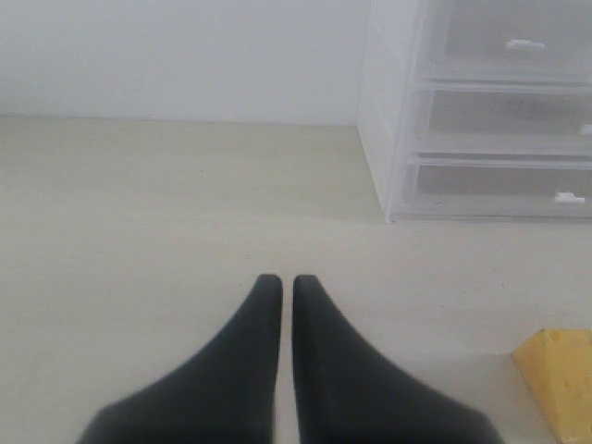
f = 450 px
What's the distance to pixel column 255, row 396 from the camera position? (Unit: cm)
Approximately 6.2 cm
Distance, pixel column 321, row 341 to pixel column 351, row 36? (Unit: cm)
Approximately 58.0 cm
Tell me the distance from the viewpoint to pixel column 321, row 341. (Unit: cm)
Approximately 8.2 cm
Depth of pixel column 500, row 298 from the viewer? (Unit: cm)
Approximately 38.1 cm
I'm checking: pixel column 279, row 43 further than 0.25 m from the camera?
Yep
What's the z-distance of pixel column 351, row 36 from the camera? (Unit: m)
Approximately 0.604 m
